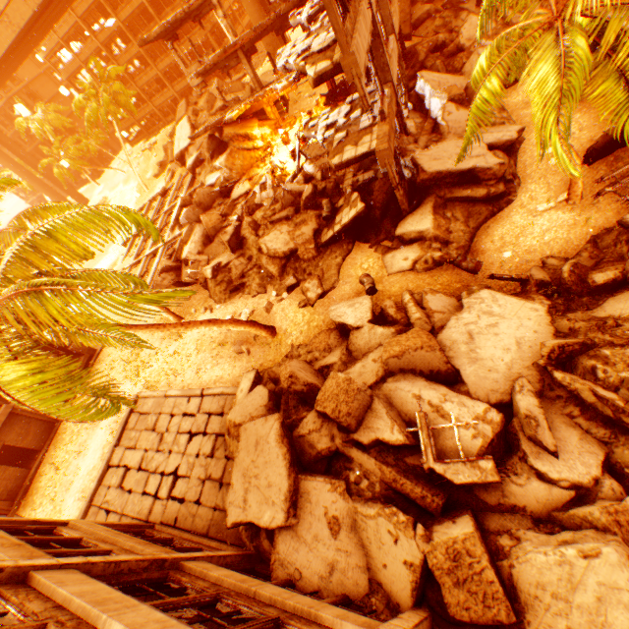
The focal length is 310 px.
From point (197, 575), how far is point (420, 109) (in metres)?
21.6

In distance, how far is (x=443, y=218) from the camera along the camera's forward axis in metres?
12.6

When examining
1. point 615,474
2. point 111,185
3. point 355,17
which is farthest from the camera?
point 111,185

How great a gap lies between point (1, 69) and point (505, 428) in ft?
198

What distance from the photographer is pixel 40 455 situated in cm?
1941

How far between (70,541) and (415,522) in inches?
338

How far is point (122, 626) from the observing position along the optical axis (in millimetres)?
3729

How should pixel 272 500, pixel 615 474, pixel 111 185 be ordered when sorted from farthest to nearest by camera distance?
pixel 111 185 > pixel 272 500 > pixel 615 474

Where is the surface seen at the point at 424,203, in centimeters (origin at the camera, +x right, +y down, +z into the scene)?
(454, -458, 1302)

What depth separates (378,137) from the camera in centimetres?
1141

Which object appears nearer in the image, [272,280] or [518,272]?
[518,272]

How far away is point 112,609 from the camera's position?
408 cm

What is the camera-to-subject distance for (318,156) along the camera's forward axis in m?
18.5

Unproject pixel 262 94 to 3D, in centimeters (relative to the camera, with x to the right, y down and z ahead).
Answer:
(-357, -1521, 2178)

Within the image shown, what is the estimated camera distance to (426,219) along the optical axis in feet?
40.9

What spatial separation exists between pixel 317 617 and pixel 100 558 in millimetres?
4150

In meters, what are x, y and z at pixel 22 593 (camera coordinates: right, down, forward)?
(-4.12, 3.93, 4.43)

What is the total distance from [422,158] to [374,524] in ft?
42.0

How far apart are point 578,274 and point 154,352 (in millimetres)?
20886

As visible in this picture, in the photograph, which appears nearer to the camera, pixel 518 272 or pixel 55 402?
pixel 55 402

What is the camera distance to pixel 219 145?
2581cm

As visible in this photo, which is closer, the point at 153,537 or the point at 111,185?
the point at 153,537

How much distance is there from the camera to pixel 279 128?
25.2 m
